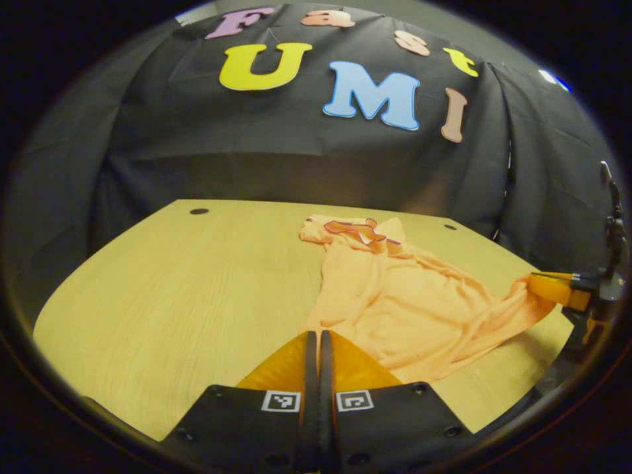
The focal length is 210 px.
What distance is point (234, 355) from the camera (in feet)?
0.569

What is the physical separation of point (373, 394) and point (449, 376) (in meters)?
0.184

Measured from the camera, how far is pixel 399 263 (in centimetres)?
37.0

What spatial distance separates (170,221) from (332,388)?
64.1 centimetres

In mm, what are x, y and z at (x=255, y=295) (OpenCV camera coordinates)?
(-85, 93, 274)

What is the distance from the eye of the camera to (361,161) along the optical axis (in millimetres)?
729

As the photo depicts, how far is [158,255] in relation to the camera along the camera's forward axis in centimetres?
33.7

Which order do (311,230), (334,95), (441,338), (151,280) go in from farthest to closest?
(334,95), (311,230), (151,280), (441,338)

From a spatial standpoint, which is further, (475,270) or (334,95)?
(334,95)

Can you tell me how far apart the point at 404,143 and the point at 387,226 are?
48.2 centimetres

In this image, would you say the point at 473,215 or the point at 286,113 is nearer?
the point at 286,113

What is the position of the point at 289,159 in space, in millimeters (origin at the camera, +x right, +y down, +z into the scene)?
(-92, -312, 699)

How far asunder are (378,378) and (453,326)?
0.737ft

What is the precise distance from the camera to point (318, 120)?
653 mm

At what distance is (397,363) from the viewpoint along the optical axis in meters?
0.174

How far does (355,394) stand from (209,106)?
3.014 feet

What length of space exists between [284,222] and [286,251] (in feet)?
0.573

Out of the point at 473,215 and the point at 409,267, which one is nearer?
the point at 409,267

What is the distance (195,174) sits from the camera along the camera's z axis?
67.3 centimetres

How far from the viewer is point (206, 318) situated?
218mm

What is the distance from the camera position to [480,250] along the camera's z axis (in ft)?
1.720

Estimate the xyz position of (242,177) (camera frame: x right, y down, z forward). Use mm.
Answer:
(-267, -247, 707)

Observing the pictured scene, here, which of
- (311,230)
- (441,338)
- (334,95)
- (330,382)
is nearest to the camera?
(330,382)
